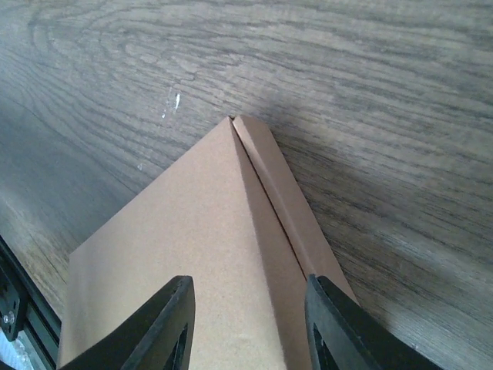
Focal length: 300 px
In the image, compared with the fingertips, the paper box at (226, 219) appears higher.
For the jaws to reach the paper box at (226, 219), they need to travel 0.4 inches to the left, 0.1 inches up and 1.6 inches forward.
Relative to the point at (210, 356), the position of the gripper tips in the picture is higher.
